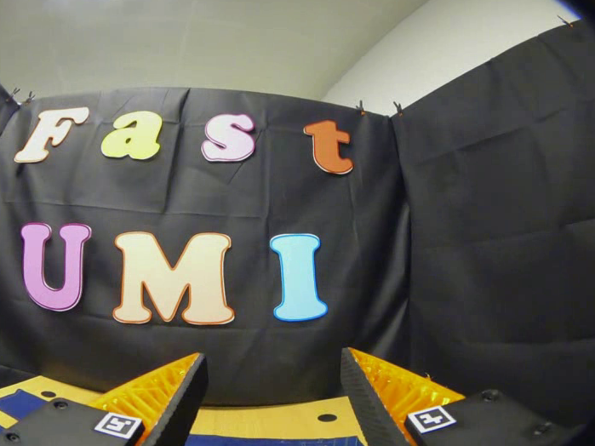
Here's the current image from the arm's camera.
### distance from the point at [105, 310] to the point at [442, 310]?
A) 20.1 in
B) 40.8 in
B)

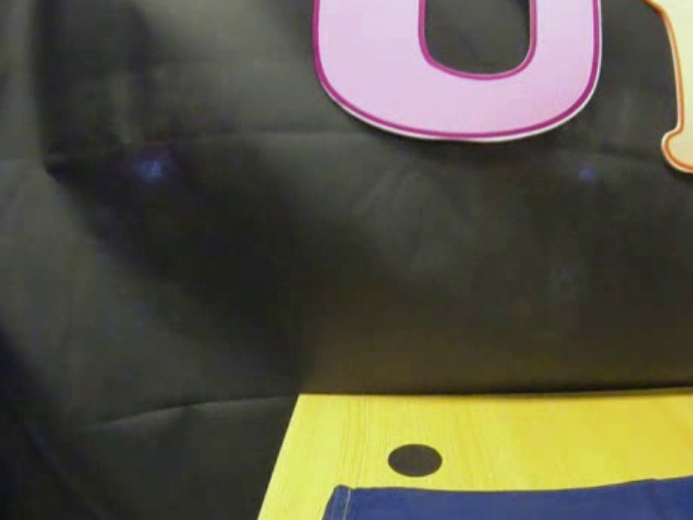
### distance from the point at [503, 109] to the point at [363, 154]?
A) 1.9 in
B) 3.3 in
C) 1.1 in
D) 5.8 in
D)

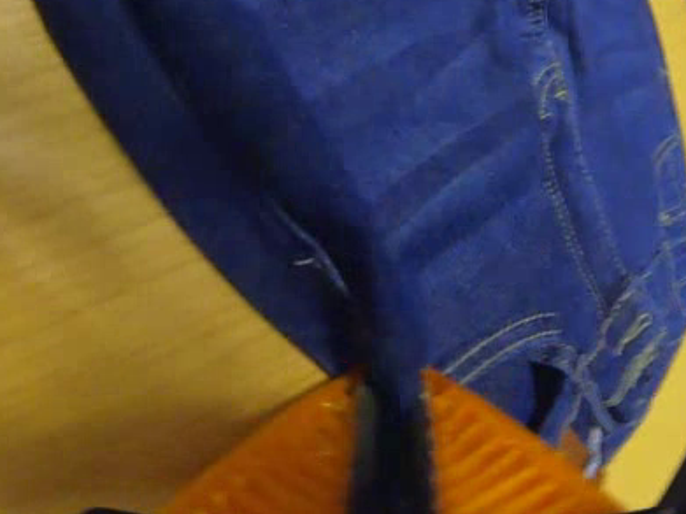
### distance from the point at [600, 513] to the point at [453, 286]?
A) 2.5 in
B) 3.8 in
B)

